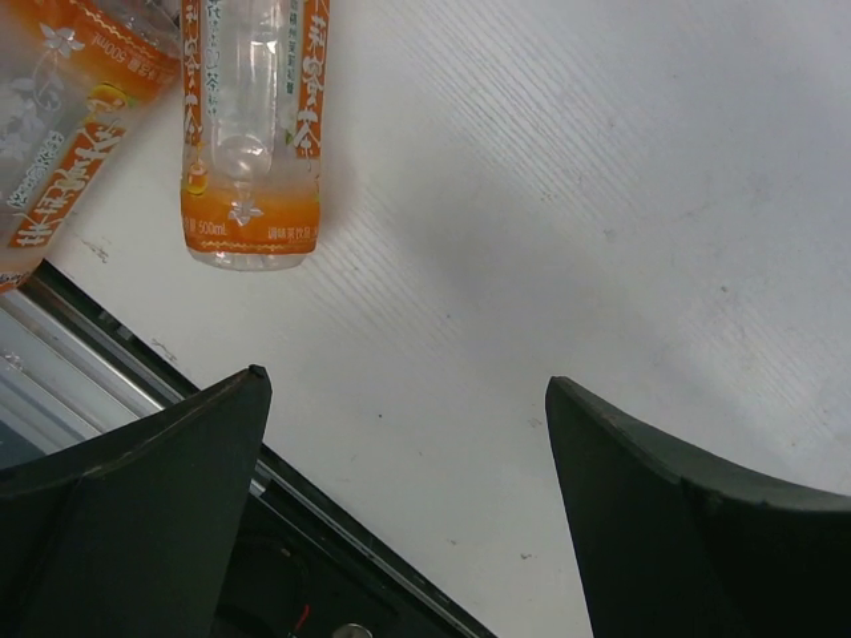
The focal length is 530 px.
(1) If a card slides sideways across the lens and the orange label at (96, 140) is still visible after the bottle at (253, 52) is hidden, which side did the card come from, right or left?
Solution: right
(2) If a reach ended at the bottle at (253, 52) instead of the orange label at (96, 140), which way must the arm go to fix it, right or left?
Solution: left
